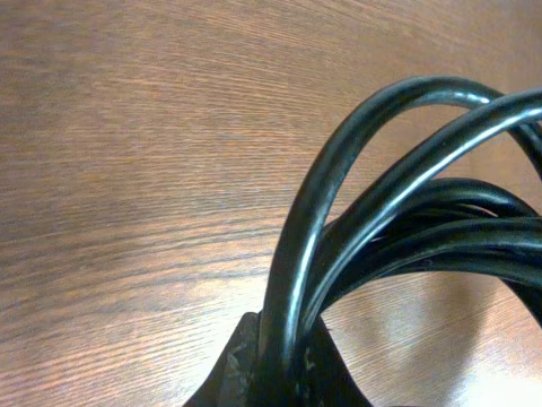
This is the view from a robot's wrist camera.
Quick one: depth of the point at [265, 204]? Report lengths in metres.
0.209 metres

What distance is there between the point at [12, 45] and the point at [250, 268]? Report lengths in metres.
0.144 metres

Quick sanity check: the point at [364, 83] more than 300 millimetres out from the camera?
No

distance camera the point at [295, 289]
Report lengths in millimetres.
72 millimetres

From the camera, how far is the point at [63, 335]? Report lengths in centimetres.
15.3 centimetres

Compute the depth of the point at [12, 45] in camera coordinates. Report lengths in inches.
6.0 inches

